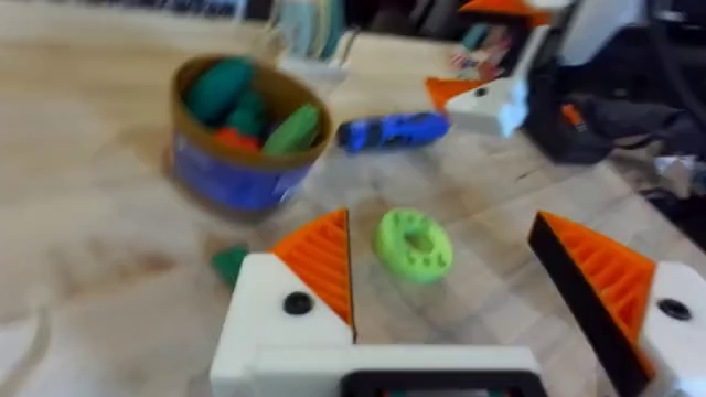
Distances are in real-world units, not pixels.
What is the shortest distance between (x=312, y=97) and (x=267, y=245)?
146 mm

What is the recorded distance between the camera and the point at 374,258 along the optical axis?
410 mm

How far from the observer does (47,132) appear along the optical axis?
34.8cm

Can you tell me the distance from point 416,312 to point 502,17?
29.9cm

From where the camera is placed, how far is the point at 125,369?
0.256 metres

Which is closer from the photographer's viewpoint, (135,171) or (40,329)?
(40,329)

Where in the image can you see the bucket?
[245,138]

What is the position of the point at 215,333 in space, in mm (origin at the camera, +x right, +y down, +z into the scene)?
(-98, 96, 295)

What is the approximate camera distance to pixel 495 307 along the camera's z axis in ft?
1.434

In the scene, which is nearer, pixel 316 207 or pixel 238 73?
pixel 238 73

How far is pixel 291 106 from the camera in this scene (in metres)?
0.402

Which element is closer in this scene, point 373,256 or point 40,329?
point 40,329

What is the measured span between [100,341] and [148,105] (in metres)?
0.256

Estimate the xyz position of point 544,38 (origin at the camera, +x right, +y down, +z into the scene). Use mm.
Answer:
(159, -135, 329)

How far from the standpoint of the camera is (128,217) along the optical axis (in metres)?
0.326

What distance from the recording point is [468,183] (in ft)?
1.929

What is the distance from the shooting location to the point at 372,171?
0.507 metres

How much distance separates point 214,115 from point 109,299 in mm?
167
